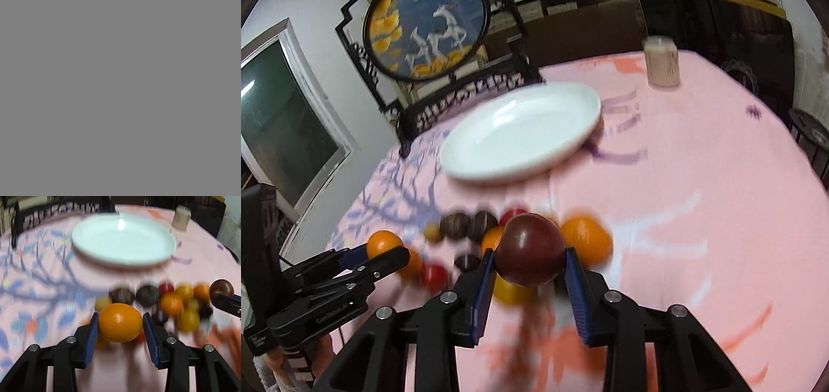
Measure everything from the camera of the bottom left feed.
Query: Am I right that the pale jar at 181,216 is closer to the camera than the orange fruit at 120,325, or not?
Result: no
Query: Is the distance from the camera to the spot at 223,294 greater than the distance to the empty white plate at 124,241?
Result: no
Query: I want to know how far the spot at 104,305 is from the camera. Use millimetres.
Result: approximately 180 mm
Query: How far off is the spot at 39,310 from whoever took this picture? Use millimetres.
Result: approximately 180 mm
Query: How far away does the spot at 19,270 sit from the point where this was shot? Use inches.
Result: approximately 8.9 in
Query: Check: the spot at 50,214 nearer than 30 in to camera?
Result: yes
